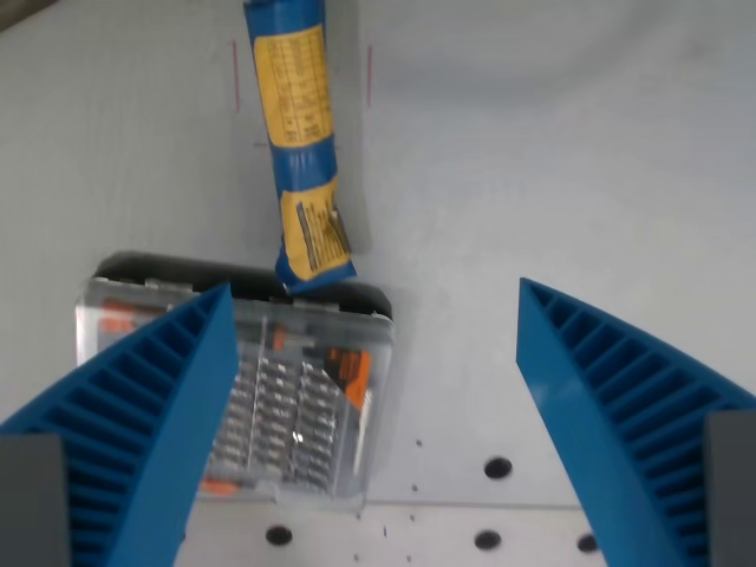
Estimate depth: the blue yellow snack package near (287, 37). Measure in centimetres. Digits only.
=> 31.2
